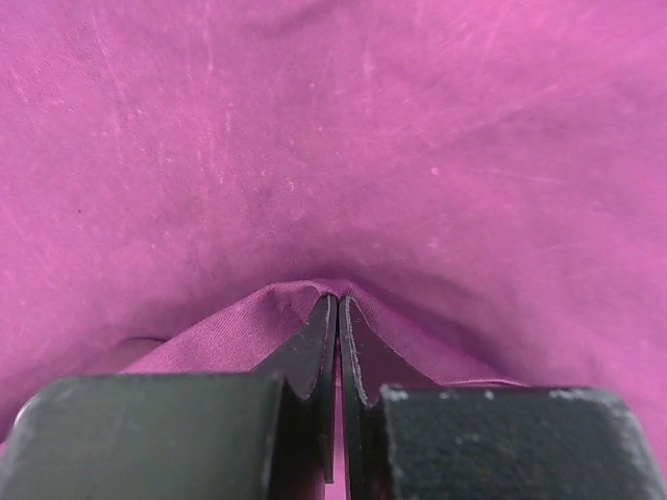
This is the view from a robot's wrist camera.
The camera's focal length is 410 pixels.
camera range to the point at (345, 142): 5.9 in
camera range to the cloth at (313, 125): 5.8 in
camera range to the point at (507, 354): 7.1 in
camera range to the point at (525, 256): 6.4 in
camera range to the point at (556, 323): 6.8 in
